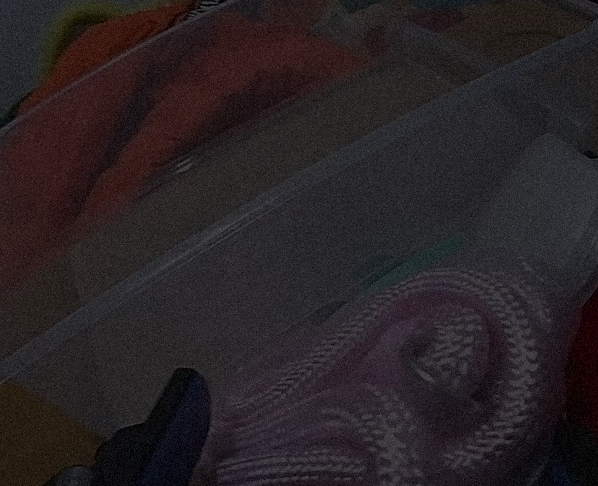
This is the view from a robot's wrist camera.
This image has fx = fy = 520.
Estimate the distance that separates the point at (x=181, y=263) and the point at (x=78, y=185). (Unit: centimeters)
16.0 centimeters
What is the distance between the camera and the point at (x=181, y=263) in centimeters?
13.4 centimeters
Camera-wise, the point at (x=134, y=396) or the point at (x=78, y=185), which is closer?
the point at (x=134, y=396)
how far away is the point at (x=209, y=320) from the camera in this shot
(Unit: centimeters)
15.2 centimeters
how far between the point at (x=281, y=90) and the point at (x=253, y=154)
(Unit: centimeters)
4.8 centimeters
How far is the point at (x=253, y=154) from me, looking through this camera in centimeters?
27.4 centimeters
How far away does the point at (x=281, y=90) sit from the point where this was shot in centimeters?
29.2 centimeters
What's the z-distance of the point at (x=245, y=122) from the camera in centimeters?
29.2 centimeters
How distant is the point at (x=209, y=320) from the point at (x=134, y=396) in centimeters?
3.9 centimeters
